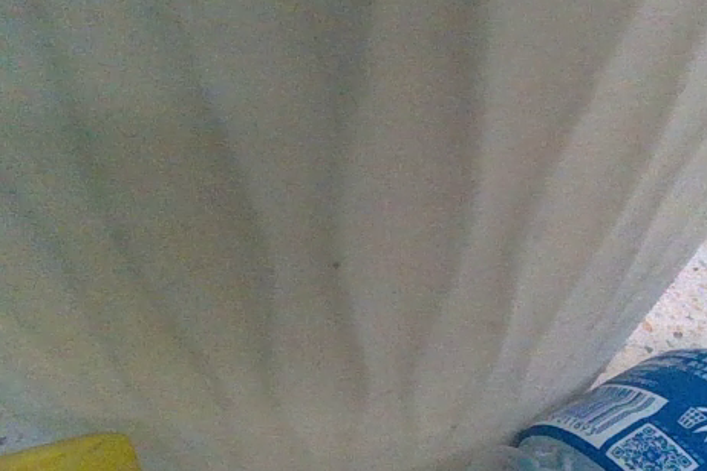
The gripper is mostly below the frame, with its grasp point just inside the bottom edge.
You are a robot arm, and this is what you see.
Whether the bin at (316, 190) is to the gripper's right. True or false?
false
